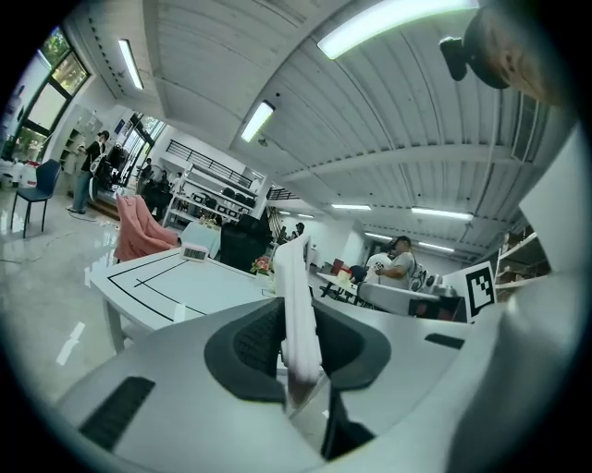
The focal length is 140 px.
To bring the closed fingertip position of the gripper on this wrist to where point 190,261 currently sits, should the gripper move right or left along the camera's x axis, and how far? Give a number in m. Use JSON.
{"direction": "left", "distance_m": 0.522}

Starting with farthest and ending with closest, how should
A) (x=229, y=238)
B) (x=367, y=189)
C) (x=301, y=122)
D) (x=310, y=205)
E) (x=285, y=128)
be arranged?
(x=310, y=205)
(x=367, y=189)
(x=285, y=128)
(x=301, y=122)
(x=229, y=238)

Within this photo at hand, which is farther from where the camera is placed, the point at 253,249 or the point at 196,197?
the point at 196,197

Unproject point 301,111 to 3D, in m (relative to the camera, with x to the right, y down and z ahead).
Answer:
(0.104, -1.830, 1.702)

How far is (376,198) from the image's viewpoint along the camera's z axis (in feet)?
11.015

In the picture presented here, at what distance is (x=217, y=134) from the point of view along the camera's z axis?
2.700 m

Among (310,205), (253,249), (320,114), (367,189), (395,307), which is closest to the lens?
(395,307)

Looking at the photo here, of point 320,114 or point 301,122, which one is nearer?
point 320,114

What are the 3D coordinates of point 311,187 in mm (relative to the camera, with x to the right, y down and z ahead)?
(536, -1441, 4241)

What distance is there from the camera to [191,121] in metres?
2.289

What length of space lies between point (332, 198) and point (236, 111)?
355.2 centimetres

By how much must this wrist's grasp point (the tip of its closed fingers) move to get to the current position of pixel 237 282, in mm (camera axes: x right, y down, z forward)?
(-284, 187, 519)

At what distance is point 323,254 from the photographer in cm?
504.5

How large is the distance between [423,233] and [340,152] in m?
4.059

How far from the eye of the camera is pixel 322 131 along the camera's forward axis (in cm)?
198.5

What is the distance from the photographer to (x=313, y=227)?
526.9 centimetres

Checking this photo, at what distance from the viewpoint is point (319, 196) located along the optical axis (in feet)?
15.194

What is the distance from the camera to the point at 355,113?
141.6 cm

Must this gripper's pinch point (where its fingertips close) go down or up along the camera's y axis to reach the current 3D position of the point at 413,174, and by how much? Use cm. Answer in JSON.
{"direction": "up", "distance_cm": 109.7}

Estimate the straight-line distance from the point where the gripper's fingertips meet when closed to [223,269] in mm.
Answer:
731

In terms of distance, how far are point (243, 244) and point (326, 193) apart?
3.653 m

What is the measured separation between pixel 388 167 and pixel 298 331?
115.44 inches

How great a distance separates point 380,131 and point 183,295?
254.4 cm

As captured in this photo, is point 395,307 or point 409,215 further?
point 409,215

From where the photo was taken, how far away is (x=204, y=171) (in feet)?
9.353

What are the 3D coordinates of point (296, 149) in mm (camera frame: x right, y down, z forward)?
(49, -1785, 2711)

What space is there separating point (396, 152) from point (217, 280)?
2608mm
